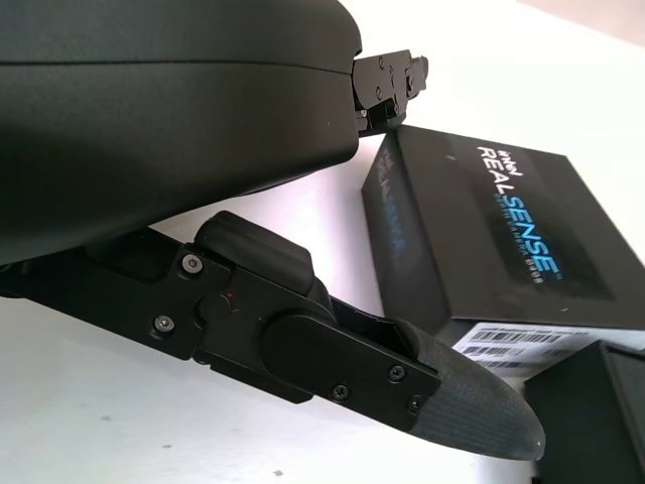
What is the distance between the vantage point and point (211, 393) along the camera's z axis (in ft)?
0.433

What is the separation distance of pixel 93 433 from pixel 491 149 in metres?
0.184

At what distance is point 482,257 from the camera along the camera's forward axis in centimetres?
13.3

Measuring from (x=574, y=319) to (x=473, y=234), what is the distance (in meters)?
0.041

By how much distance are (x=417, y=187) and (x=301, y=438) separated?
9.8cm

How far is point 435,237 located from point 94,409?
0.401 feet

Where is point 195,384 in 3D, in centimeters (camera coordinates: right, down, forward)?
(-4.3, 4.9, 13.2)

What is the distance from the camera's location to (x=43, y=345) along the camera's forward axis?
0.127 meters

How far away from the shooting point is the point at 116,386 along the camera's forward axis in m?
0.126

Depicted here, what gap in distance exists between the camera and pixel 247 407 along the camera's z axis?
132 mm

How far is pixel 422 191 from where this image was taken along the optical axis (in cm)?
14.8

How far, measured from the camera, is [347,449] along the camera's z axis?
132 millimetres

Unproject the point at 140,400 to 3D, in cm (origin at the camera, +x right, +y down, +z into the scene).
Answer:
(-5.8, 5.2, 12.5)

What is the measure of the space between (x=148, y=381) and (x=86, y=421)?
2.0cm

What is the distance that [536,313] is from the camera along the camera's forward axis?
0.123m

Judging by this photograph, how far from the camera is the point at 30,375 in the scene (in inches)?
4.79

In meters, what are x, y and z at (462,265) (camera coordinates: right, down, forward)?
(0.046, 0.009, 0.129)

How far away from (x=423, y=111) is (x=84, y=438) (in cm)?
25.6
